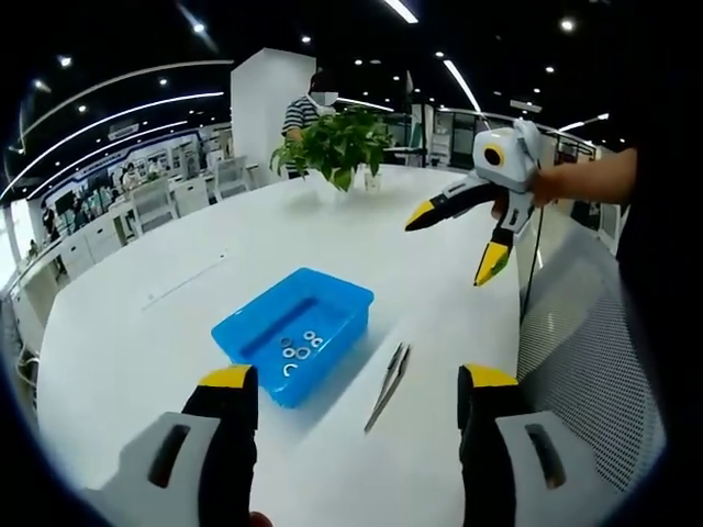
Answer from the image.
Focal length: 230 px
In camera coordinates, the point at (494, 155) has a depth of 8.0 inches.
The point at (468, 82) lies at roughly 132.9 inches from the camera.
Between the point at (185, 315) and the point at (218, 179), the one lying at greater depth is the point at (218, 179).
